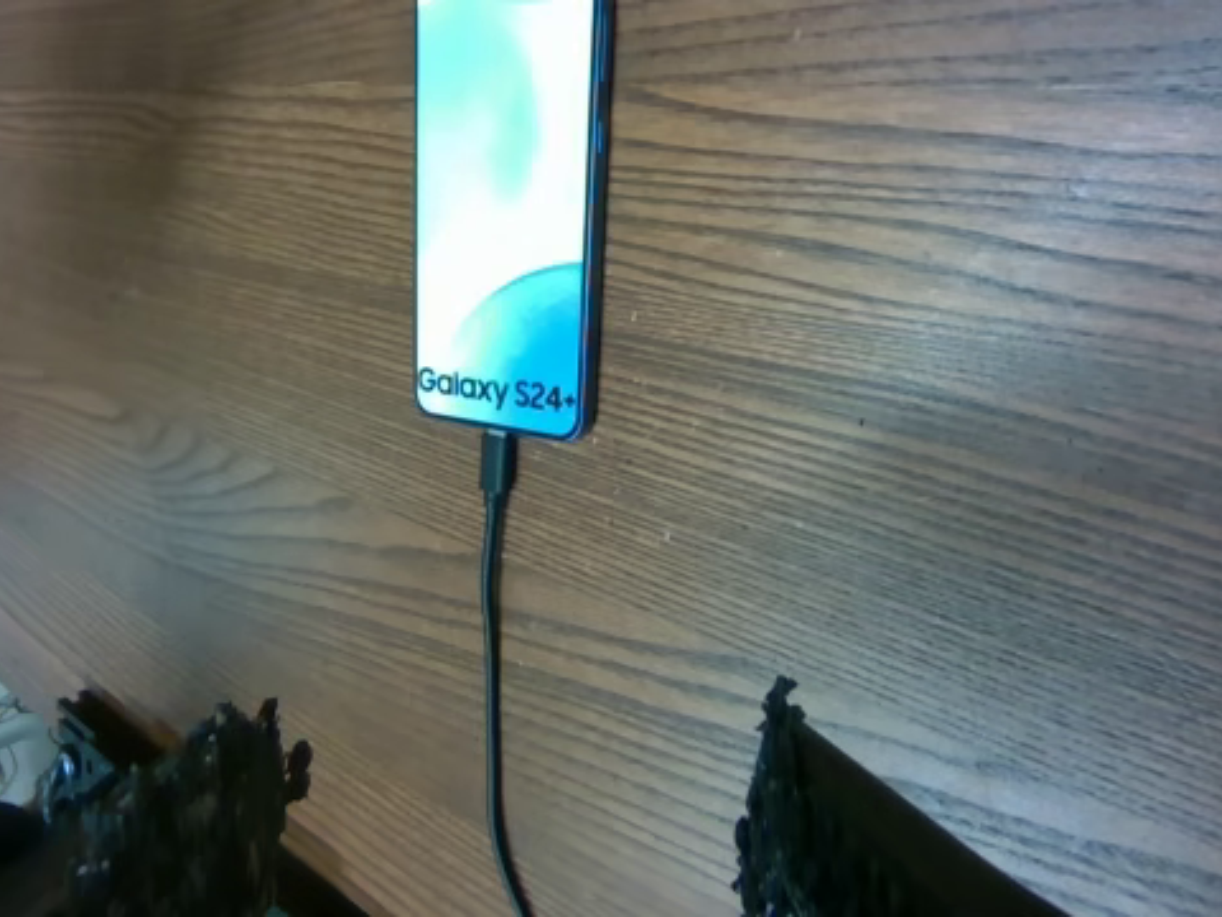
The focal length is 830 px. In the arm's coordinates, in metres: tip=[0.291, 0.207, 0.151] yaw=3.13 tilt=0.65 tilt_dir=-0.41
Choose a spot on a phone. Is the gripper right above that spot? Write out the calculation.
Phone: pixel (512, 100)
Spot straight below the gripper: (869, 490)
Offset right in the image ≈ -0.116 m
Offset up in the image ≈ 0.114 m
Image right, in the arm's axes = (cos(yaw), sin(yaw)) = (cos(3.13), sin(3.13)) = (-1.000, 0.012)
Image up, in the arm's axes = (-sin(yaw), cos(yaw)) = (-0.012, -1.000)
Move = offset right * image right + offset up * image up = -0.116 * (-1.000, 0.012) + 0.114 * (-0.012, -1.000) = (0.115, -0.115) m
Goal = tip + move = (0.291, 0.207) + (0.115, -0.115) = (0.406, 0.092) m
Length of the move = sqrt(0.115^2 + (-0.115)^2) = 0.163 m
Lined up (within 0.02 m)? 0.163 >= 0.02, so no
